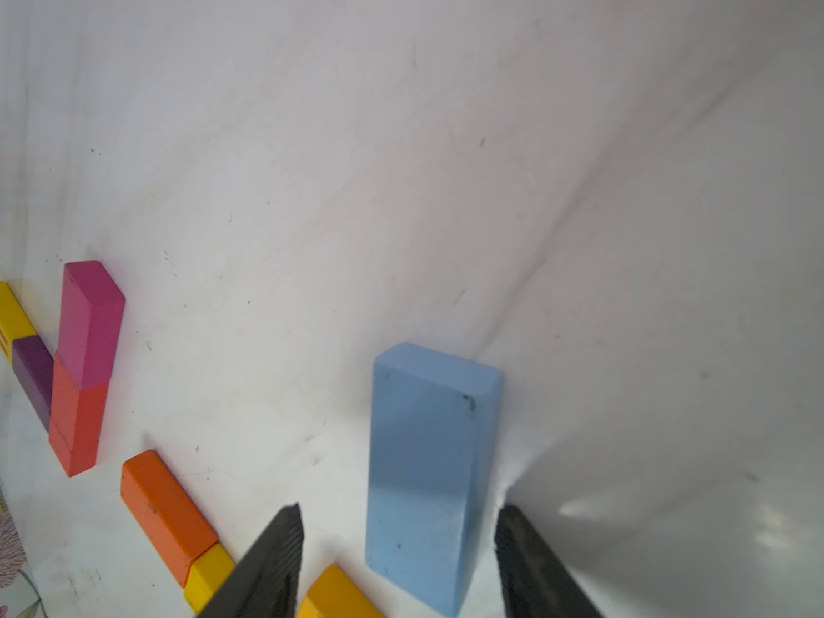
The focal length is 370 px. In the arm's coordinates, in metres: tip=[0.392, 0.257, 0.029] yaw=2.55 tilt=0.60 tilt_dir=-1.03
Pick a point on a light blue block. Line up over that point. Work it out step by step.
Light blue block: at (428, 474)
Where the gripper would land: (398, 532)
Offset right in the picture ≈ 0.009 m
Offset up in the picture ≈ 0.019 m
Picture right, in the arm's axes = (cos(yaw), sin(yaw)) = (cos(2.55), sin(2.55)) = (-0.830, 0.558)
Picture up, in the arm's axes = (-sin(yaw), cos(yaw)) = (-0.558, -0.830)
Move = offset right × picture right + offset up × picture up = 0.009 × (-0.830, 0.558) + 0.019 × (-0.558, -0.830) = (-0.018, -0.011) m
Goal = tip + move = (0.392, 0.257) + (-0.018, -0.011) = (0.374, 0.246) m
Length of the move = √((-0.018)² + (-0.011)²) = 0.021 m
Already lined up (within 0.02 m)? 0.021 ≥ 0.02, so no
